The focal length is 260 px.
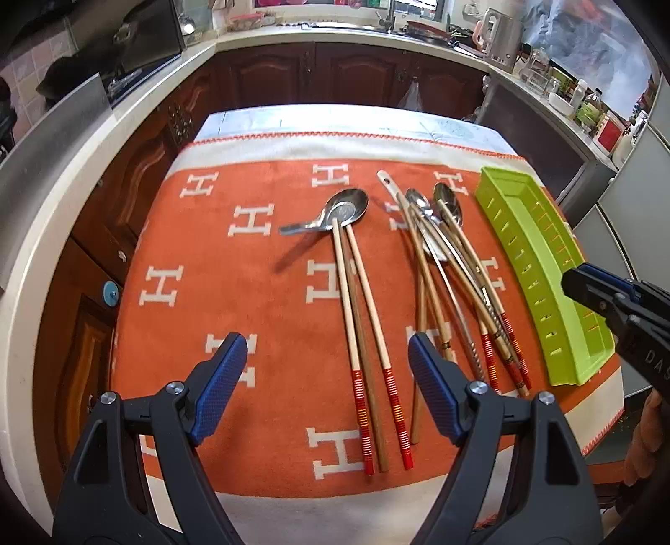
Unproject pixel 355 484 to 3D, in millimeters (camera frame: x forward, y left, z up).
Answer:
(144, -21, -170)

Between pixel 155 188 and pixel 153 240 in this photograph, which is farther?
pixel 155 188

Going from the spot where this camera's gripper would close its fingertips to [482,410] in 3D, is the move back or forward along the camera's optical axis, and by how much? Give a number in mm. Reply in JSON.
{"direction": "back", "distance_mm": 74}

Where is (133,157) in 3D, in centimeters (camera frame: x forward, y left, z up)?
(32.5, 34.0, 18.5)

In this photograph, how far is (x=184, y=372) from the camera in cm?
18.2

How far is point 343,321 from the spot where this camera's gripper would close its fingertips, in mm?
89

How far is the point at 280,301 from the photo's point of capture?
0.733 ft

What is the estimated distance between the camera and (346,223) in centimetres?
26.8

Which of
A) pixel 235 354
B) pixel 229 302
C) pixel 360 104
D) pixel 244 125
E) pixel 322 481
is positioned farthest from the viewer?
pixel 360 104

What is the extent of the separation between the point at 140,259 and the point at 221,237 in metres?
0.105

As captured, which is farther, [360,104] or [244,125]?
[360,104]

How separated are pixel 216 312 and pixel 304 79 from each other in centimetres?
90.4

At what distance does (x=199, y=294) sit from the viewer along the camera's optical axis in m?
0.221

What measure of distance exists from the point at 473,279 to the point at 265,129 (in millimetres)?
381

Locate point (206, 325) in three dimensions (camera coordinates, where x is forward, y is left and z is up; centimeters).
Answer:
(20.6, 10.8, -5.5)

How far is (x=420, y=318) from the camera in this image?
0.700ft

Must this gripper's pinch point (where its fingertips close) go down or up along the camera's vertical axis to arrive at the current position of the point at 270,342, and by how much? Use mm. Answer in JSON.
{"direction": "down", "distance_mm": 31}

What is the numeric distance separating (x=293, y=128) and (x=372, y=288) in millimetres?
304

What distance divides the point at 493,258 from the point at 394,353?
0.173m

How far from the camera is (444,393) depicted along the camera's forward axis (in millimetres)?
68

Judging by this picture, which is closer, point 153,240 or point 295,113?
point 153,240

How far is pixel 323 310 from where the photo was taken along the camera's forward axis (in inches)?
8.71

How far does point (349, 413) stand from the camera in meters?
0.176

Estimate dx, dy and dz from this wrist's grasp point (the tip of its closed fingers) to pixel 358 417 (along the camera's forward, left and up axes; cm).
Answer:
(4.3, -2.3, -8.5)

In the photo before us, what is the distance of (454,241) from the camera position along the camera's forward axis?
25.3 cm

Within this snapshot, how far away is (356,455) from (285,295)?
0.150 meters

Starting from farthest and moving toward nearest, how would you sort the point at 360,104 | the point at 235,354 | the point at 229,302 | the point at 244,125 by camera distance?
the point at 360,104
the point at 244,125
the point at 229,302
the point at 235,354
